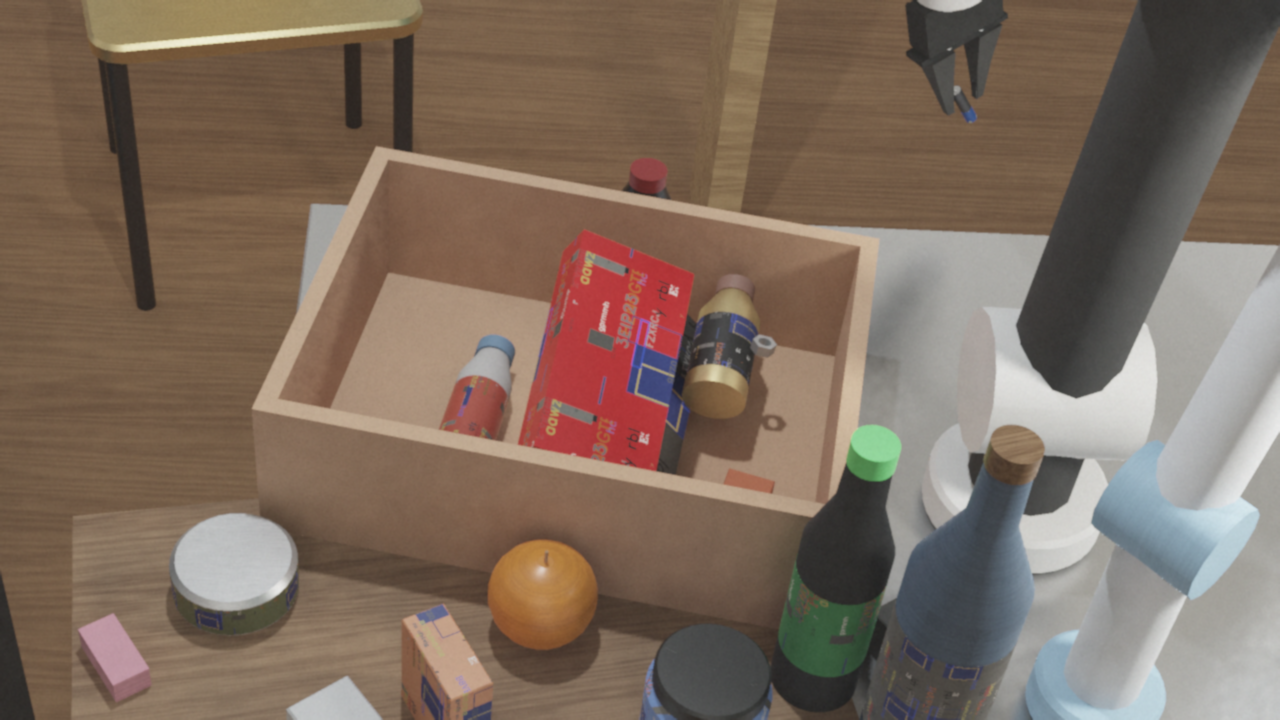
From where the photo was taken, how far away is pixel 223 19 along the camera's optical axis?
2365mm

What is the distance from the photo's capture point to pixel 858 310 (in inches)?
52.02

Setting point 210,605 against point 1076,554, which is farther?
point 1076,554

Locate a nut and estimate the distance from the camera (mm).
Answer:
(763, 346), 1341 mm

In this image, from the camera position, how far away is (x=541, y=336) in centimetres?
144.0

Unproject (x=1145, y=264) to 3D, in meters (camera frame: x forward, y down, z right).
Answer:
(1.124, -0.060, 0.317)

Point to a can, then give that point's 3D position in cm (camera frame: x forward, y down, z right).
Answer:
[234, 574], at (119.6, 14.3, -27.1)

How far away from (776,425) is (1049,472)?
0.221 metres

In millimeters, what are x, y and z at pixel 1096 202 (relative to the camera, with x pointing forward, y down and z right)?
(1103, -97, 281)

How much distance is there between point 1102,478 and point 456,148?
1.803 metres

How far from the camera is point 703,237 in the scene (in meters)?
1.396

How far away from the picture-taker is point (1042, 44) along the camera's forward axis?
3.368 meters

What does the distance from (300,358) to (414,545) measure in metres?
0.153

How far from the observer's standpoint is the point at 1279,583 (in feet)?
4.363

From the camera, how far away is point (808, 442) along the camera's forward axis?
1382 mm

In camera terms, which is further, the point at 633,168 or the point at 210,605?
the point at 633,168

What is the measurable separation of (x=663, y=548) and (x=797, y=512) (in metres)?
0.102

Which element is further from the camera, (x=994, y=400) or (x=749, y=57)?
(x=749, y=57)

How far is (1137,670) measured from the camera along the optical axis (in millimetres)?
1159
